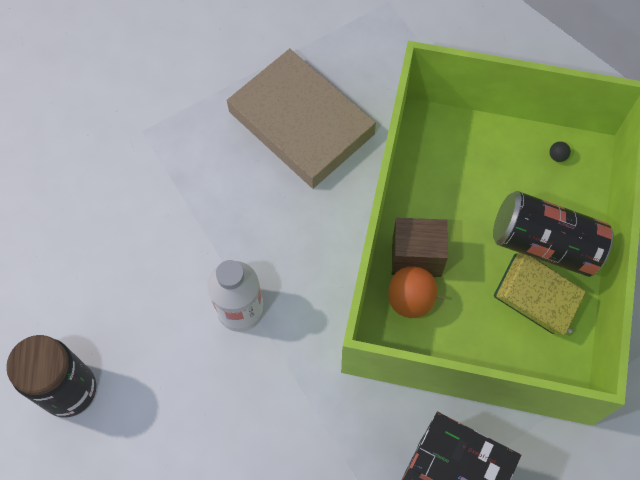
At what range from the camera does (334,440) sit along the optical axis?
3.329ft

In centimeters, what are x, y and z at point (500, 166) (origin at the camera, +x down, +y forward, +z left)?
(-9.7, 114.5, -23.7)

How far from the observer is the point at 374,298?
3.534 feet

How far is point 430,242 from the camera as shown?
1.03 meters

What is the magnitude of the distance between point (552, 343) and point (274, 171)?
1.361 feet

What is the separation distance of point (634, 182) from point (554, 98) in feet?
0.55

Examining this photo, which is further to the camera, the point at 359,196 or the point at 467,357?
the point at 359,196

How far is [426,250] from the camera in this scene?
103.0cm

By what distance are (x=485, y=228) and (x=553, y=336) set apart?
0.16 m

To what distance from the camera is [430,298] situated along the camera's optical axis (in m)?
1.02

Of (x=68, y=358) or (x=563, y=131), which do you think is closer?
(x=68, y=358)

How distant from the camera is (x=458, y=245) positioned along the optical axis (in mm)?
1103

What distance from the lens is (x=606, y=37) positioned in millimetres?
1976

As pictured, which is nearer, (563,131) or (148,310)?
(148,310)

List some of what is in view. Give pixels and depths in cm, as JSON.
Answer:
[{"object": "sponge", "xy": [539, 294], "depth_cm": 101.7}, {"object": "ball", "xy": [560, 151], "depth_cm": 112.4}]

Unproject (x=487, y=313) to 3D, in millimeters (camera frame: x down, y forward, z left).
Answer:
(90, 1068, -205)

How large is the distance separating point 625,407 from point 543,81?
40.7 cm

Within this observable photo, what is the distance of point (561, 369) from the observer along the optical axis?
1.04 m
